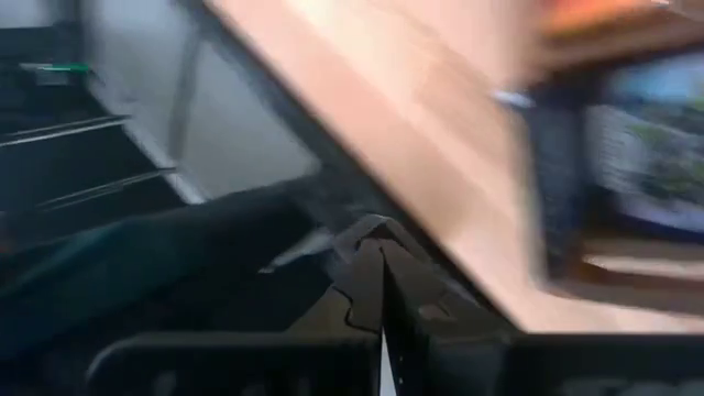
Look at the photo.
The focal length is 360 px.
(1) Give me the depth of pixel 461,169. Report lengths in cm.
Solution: 20.6 cm.
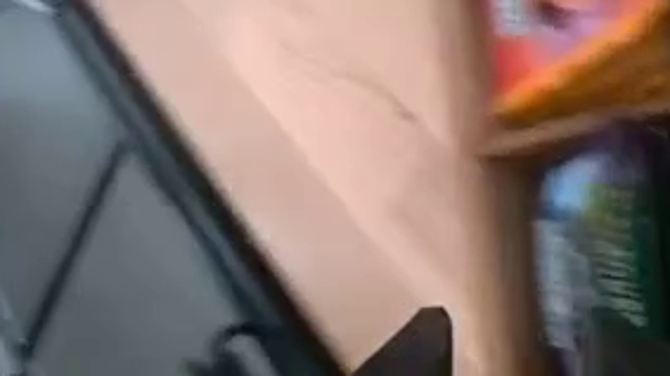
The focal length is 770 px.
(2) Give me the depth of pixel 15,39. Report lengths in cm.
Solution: 48.8 cm.
